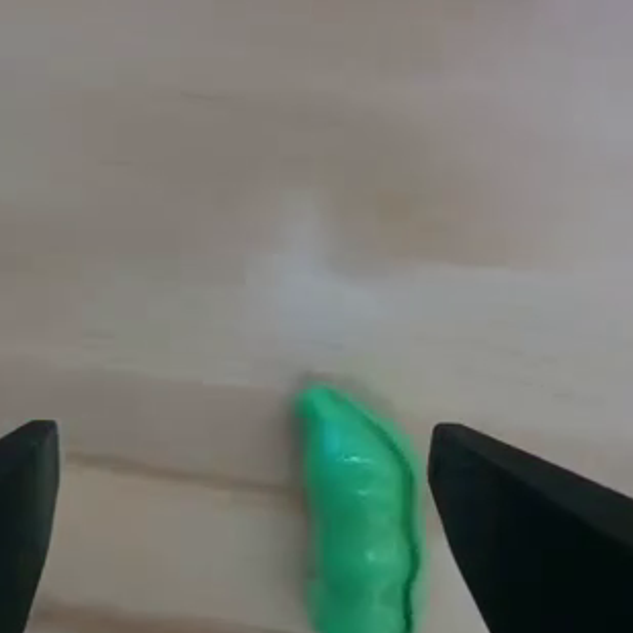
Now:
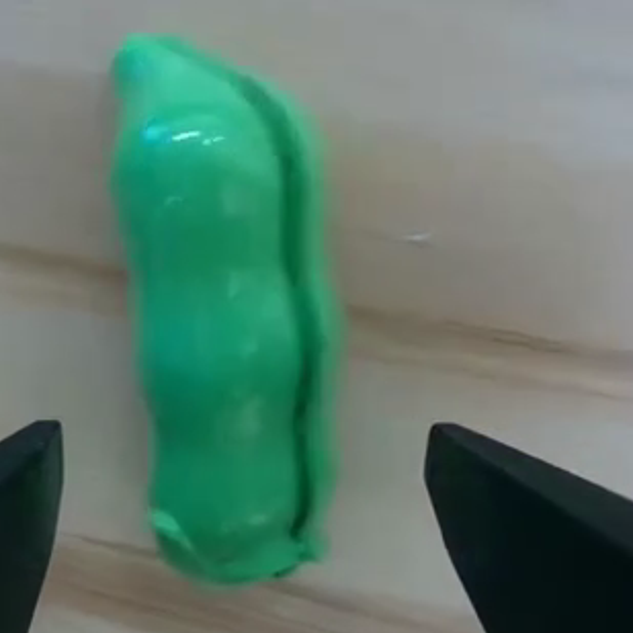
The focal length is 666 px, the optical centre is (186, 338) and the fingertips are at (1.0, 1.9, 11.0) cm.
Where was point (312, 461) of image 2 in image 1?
[411, 607]
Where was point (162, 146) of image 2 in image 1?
[339, 464]
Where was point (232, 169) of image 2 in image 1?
[376, 473]
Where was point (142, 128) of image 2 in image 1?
[326, 451]
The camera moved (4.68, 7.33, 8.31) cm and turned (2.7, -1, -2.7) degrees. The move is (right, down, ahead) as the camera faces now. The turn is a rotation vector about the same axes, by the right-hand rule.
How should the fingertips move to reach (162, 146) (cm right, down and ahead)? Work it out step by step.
Match in image 1: (339, 464)
Lens distortion: small
Without the rotation = (339, 464) rotated by (-2.7, 1, 2.7) degrees = (346, 505)
Parallax in y = 505 − 146 = 359 px
Pixels from centre = 505 − 338 = 167 px
Depth = (focal length × move down − pixels from centre × move ahead) ÷ parallax = (666 × 7.33 − 167 × 8.31) ÷ 359 = (4881.78 − 1387.77) ÷ 359 = 3494.01 ÷ 359 = 9.7 cm
Right of the camera = (x − centre x) × depth ÷ focal length = (162 − 186) × 9.7 ÷ 666 = -0.3 cm
Down from the camera = (y − centre y) × depth ÷ focal length = (146 − 338) × 9.7 ÷ 666 = -2.8 cm
Offset = (right, down, depth) − fingertips = (-0.3, -2.8, 9.7) − (1.0, 1.9, 11.0) = (-1.3, -4.7, -1.3) cm
Between the fingers? no
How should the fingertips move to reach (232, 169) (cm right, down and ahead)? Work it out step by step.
Match in image 1: (376, 473)
Lens distortion: small
Without the rotation = (376, 473) rotated by (-2.7, 1, 2.7) degrees = (383, 516)
Parallax in y = 516 − 169 = 347 px
Pixels from centre = 516 − 338 = 178 px
Depth = (focal length × move down − pixels from centre × move ahead) ÷ parallax = (666 × 7.33 − 178 × 8.31) ÷ 347 = (4881.78 − 1479.18) ÷ 347 = 3402.6 ÷ 347 = 9.8 cm
Right of the camera = (x − centre x) × depth ÷ focal length = (232 − 186) × 9.8 ÷ 666 = 0.7 cm
Down from the camera = (y − centre y) × depth ÷ focal length = (169 − 338) × 9.8 ÷ 666 = -2.5 cm
Offset = (right, down, depth) − fingertips = (0.7, -2.5, 9.8) − (1.0, 1.9, 11.0) = (-0.3, -4.4, -1.2) cm
Between the fingers? no
